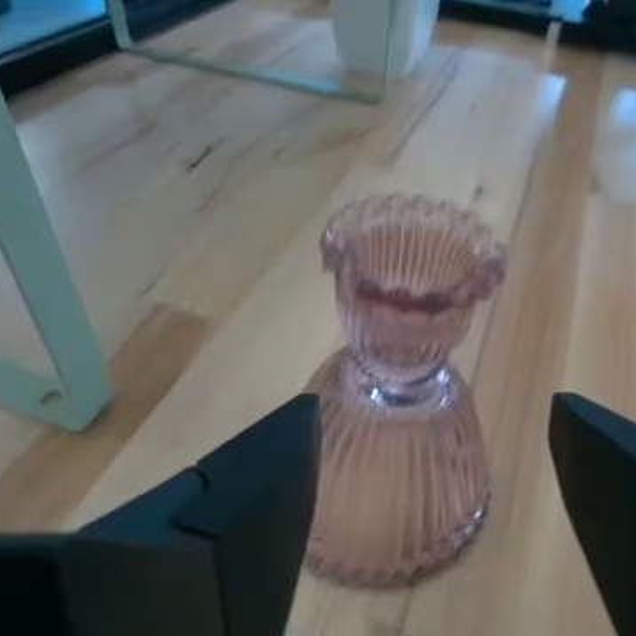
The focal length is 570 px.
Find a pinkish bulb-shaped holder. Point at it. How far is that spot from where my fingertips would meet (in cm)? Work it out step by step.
Where the fingertips would meet: pixel (440, 423), depth ≈ 11.0 cm
Pinkish bulb-shaped holder: pixel (412, 253), depth ≈ 13.3 cm
Forward = object depth − fingertip depth = 13.3 − 11.0 = 2.3 cm
Right of the fingertips ≈ -0.4 cm
Down from the fingertips ≈ -3.5 cm
Distance = √(forward² + right² + down²) = √(2.3² + (-0.4)² + (-3.5)²) = 4.2 cm
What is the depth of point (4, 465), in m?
0.176
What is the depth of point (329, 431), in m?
0.148
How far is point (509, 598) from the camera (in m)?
0.159
